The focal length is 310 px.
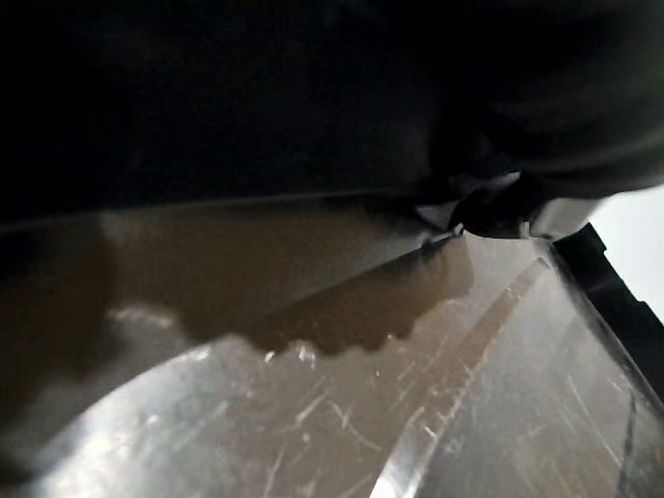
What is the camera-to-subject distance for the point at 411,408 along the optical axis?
0.074m

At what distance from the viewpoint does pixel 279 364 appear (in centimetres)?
6.1

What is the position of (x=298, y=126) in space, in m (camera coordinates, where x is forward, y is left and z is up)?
(0.066, 0.009, 0.028)

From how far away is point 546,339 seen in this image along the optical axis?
12.9cm

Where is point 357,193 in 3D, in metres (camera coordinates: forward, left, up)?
(0.085, -0.004, 0.018)

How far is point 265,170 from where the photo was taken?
0.225 feet

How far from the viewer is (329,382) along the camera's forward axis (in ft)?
0.214

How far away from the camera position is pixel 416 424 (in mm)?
73

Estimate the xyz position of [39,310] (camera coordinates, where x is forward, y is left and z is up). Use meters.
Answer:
(0.043, 0.041, -0.007)

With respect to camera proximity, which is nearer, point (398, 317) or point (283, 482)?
point (283, 482)

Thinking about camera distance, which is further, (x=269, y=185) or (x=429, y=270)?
(x=429, y=270)

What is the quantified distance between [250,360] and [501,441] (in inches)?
2.91

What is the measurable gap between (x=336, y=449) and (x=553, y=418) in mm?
86

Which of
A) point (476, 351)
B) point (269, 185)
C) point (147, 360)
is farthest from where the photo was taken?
point (476, 351)

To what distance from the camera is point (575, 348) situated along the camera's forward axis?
0.143 meters

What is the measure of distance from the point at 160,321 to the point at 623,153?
88 mm

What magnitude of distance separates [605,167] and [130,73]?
0.087 meters

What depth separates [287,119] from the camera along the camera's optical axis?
64 millimetres

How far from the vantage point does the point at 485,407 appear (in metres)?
0.088

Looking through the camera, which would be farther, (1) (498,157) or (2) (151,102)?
(1) (498,157)

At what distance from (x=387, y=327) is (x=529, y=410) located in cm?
5.8

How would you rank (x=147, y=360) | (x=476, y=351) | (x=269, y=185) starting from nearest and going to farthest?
1. (x=147, y=360)
2. (x=269, y=185)
3. (x=476, y=351)
